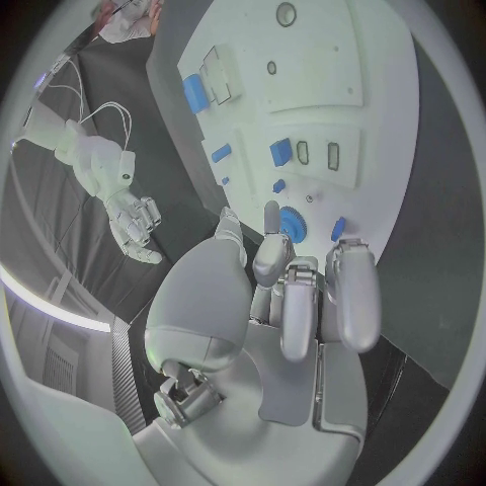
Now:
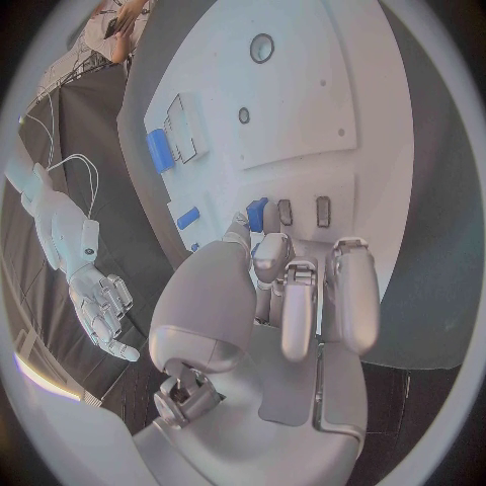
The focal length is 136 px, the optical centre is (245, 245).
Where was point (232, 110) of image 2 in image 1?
[262, 63]
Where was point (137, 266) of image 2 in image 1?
[167, 202]
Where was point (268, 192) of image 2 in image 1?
[290, 134]
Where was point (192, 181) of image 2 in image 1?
[226, 121]
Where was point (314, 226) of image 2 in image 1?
[325, 167]
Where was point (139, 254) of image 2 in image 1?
[170, 191]
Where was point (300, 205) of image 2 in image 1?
[314, 147]
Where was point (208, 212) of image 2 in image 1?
[238, 148]
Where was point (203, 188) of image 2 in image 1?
[235, 127]
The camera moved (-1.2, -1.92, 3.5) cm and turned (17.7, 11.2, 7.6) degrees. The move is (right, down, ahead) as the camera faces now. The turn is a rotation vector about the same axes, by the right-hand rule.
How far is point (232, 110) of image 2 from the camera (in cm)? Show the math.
In image 1: (262, 63)
Lens distortion: too large to triangulate
Estimated depth ~ 10.9 cm
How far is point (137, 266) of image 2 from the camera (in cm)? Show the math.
In image 1: (167, 202)
Lens distortion: too large to triangulate
Estimated depth ~ 88.1 cm
